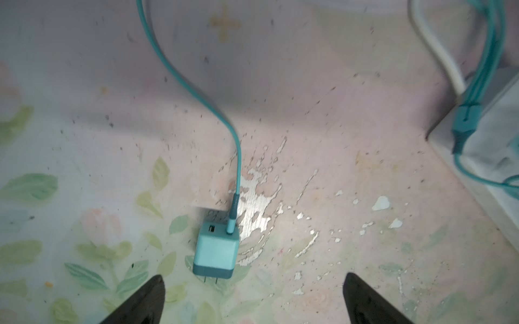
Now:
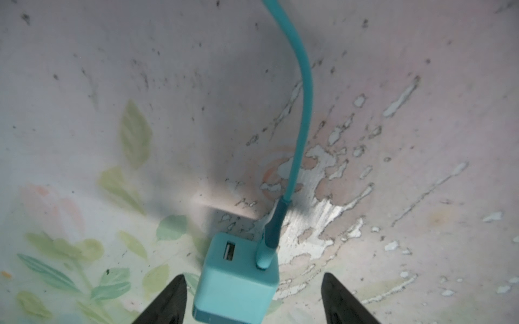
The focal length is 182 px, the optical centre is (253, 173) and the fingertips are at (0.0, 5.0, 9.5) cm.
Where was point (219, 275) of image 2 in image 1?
[207, 238]
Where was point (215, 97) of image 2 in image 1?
[201, 151]
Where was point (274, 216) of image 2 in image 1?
[232, 201]
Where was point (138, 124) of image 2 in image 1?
[162, 167]
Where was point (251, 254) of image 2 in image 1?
[224, 228]
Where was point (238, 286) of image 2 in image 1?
[218, 244]
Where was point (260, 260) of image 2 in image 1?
[228, 228]
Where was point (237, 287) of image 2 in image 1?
[217, 245]
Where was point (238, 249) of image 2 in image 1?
[216, 228]
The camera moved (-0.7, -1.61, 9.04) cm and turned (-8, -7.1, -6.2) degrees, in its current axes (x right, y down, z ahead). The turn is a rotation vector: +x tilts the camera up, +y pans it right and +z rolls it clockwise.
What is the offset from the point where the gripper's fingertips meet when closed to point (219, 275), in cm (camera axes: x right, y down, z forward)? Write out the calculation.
In image 1: (207, 238)
Lens distortion: small
Without the rotation = (207, 238) rotated by (8, 7.1, 6.2) degrees = (227, 206)
Disparity in y = 206 - 275 = -69 px
Pixels from centre = 206 - 173 = 33 px
Depth = (focal length * move down - pixels from centre * move ahead) / disparity = (182 * (-1.61) - 33 * 9.04) / (-69) = (-293.02 - 298.32) / (-69) = -591.34 / (-69) = 8.6 cm
Right of the camera: about -1.6 cm
Down from the camera: about 4.5 cm
From the fingertips = (right, down, depth) - fingertips = (-1.6, 4.5, 8.6) - (0.0, 5.0, 9.5) = (-1.6, -0.5, -0.9) cm
Between the fingers? yes
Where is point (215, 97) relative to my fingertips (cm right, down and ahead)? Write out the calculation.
In image 1: (201, 151)
Lens distortion: small
Without the rotation = (201, 151) rotated by (8, 7.1, 6.2) degrees = (228, 121)
Disparity in y = 121 - 97 = 24 px
Pixels from centre = 121 - 173 = -52 px
Depth = (focal length * move down - pixels from centre * move ahead) / disparity = (182 * (-1.61) - (-52) * 9.04) / 24 = (-293.02 - (-470.08)) / 24 = 177.06 / 24 = 7.4 cm
Right of the camera: about -1.6 cm
Down from the camera: about -2.9 cm
From the fingertips = (right, down, depth) - fingertips = (-1.6, -2.9, 7.4) - (0.0, 5.0, 9.5) = (-1.6, -7.9, -2.1) cm
Between the fingers? no
